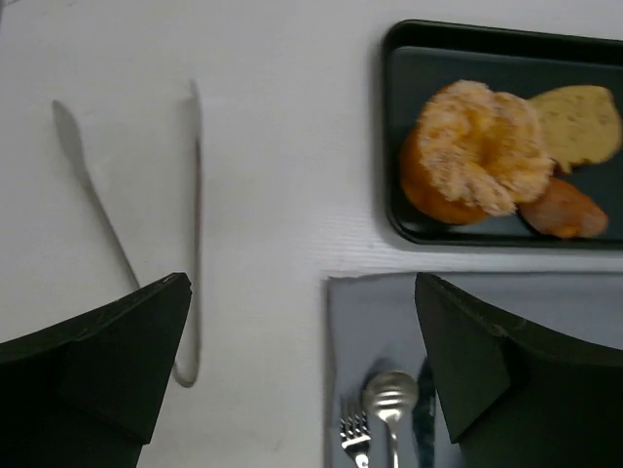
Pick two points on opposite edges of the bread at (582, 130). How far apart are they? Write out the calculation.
Real span ≈ 8.7 cm
Edges: (567, 86), (594, 163)
Apparent span = √((594 − 567)² + (163 − 86)²) = 82 px
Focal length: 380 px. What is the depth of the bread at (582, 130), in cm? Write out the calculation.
Distance = focal length × real span / apparent span = 380 × 8.7 / 82 = 40.3 cm
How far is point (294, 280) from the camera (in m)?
0.357
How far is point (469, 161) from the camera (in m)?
0.319
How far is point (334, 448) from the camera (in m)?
0.330
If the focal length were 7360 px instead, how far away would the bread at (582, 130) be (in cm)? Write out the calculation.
Distance = focal length × real span / apparent span = 7360 × 8.7 / 82 = 780.9 cm
